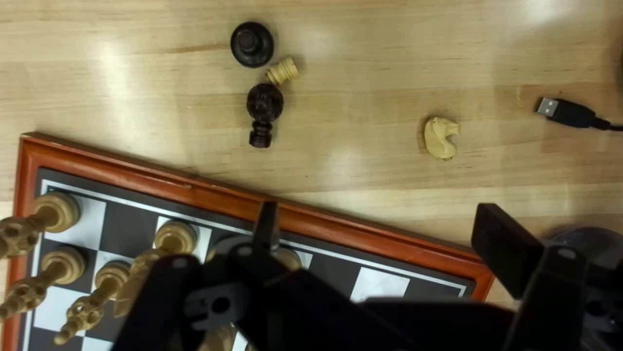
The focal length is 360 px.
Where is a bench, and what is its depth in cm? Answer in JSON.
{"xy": [369, 58], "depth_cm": 26.0}
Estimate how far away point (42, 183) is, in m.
0.257
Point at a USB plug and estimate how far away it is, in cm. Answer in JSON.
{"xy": [567, 112], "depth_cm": 26.5}
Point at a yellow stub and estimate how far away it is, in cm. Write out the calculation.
Pixel: (282, 71)
Edges: (267, 80), (295, 64)
Apparent size = sqrt((295 - 267)^2 + (80 - 64)^2) = 32 px
Physical size ≈ 2.2 cm
Distance = focal length * physical size / apparent size = 360 * 2.2 / 32 = 24.8 cm
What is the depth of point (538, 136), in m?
0.277
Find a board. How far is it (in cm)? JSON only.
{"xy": [97, 168], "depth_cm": 26.0}
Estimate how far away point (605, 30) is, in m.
0.259
